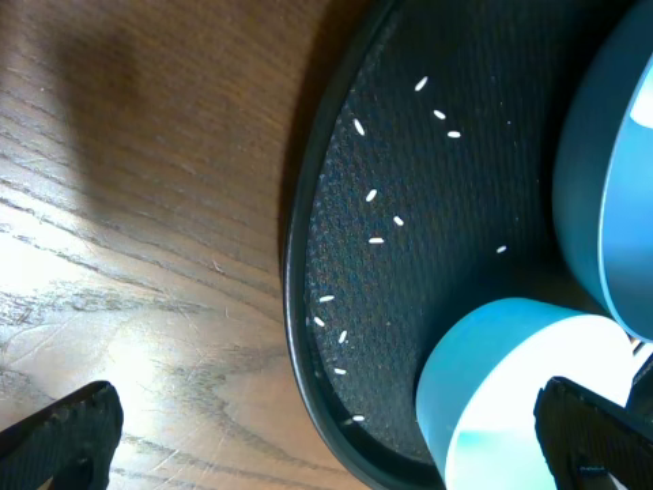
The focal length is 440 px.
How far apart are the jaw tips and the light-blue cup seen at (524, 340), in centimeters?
13
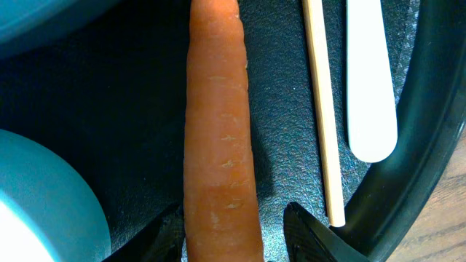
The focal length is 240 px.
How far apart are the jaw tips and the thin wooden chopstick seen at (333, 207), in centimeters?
5
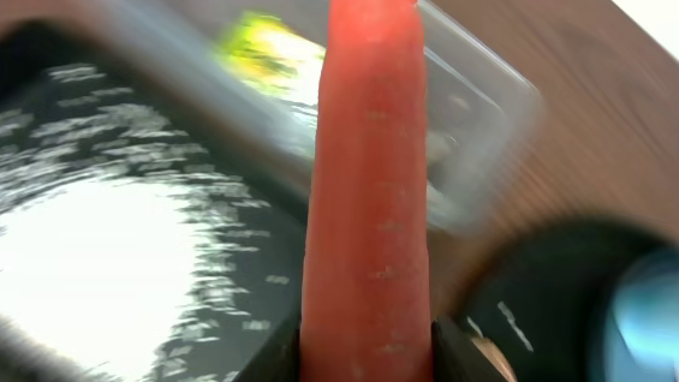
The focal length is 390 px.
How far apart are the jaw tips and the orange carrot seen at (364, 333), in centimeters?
2
